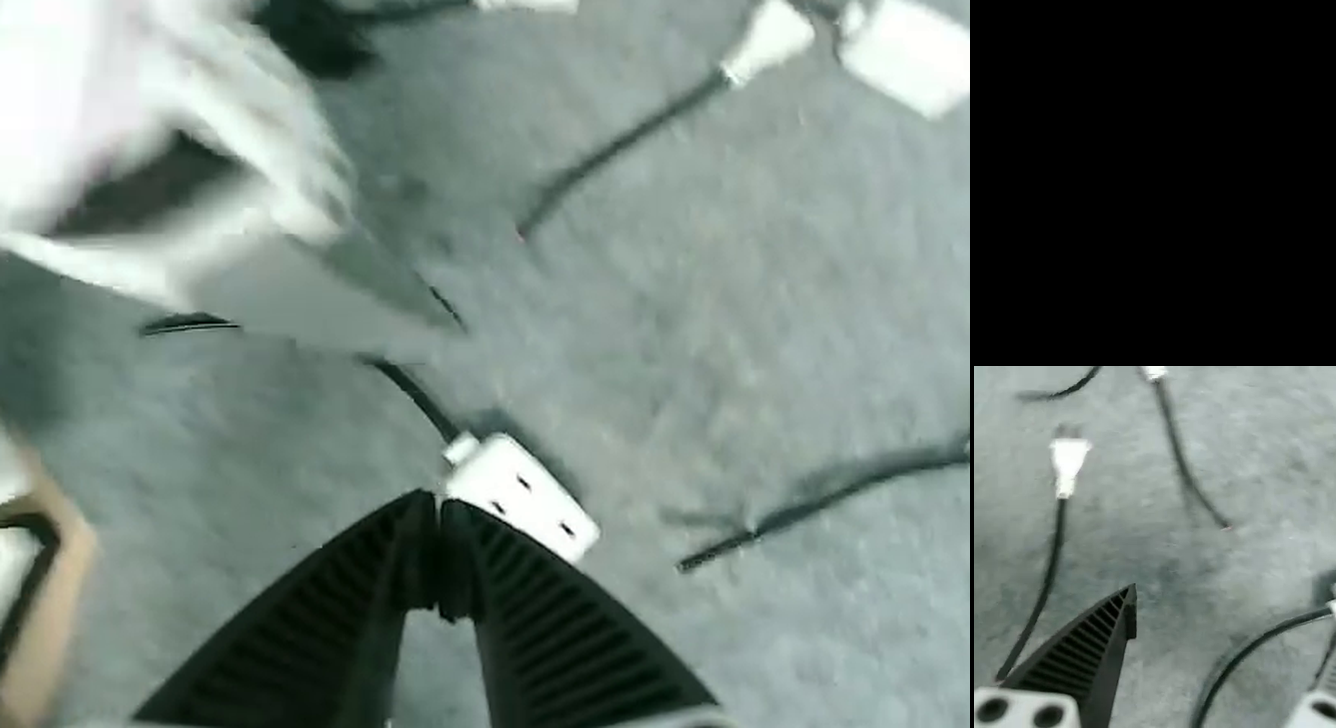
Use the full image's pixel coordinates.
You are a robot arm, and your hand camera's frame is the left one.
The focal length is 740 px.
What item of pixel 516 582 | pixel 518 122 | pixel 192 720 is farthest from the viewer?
pixel 518 122

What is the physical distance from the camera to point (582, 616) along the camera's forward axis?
9.7cm

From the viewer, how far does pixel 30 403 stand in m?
0.253

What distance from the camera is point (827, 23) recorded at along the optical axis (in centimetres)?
31.3

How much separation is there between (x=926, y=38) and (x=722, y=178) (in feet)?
0.325

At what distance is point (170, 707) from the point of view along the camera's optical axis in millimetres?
79

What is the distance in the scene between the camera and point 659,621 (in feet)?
0.850

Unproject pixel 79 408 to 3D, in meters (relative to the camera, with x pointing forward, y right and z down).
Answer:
(0.254, -0.138, 0.015)

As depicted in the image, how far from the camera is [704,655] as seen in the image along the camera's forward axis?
0.847 feet

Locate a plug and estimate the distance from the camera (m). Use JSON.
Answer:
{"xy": [769, 35], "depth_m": 0.293}

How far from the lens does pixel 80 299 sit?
0.261 meters

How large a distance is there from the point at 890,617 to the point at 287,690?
0.256 m

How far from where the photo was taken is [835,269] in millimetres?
290

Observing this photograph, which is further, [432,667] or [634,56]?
[634,56]

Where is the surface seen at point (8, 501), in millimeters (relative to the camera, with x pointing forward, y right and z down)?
(246, -157, 45)

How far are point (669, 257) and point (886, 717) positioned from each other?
0.183 m

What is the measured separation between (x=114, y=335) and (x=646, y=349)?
190 mm

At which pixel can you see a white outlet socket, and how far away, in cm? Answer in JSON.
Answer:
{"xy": [520, 497], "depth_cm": 24.4}

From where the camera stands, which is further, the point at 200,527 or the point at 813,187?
the point at 813,187
